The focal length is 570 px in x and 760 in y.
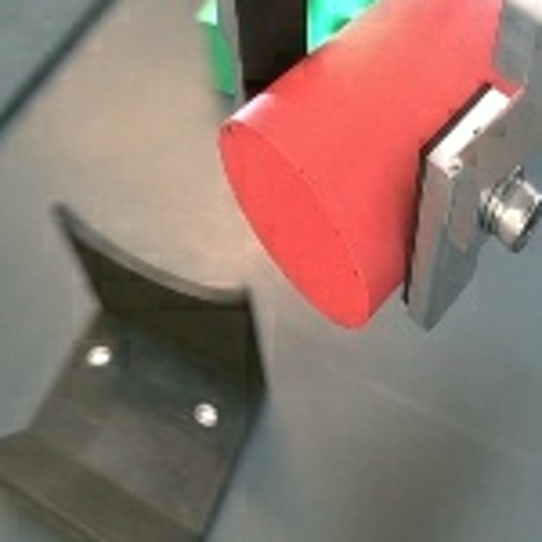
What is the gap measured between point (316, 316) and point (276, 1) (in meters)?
0.23

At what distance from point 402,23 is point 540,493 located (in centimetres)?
22.9

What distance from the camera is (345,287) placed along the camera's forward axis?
0.12 metres

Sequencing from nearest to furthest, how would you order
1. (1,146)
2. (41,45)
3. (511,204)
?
(511,204) < (1,146) < (41,45)

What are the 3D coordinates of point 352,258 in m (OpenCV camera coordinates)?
(0.017, -0.002, 0.115)

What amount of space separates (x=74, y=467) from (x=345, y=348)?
0.16 m

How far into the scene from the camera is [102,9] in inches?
21.56

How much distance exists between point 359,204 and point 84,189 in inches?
14.07

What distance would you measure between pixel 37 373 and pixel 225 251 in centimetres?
13.1

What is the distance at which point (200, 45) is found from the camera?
19.80 inches

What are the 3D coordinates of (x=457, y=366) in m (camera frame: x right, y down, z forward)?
(0.111, 0.043, 0.325)

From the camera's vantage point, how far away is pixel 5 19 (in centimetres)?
49.3

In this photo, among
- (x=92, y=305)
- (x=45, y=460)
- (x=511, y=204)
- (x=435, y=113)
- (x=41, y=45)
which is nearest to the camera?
(x=511, y=204)

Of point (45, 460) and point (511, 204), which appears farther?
point (45, 460)

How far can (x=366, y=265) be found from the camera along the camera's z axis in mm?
116

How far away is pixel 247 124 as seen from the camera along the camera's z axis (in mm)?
126

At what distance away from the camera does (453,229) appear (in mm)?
107

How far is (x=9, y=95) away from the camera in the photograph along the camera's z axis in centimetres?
48.4

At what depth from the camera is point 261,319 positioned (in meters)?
0.36

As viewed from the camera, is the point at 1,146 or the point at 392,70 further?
the point at 1,146

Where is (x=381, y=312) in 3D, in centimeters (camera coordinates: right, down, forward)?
(7.0, 2.0, 35.0)

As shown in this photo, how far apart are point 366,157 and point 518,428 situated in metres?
0.23

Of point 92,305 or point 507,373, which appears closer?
point 507,373
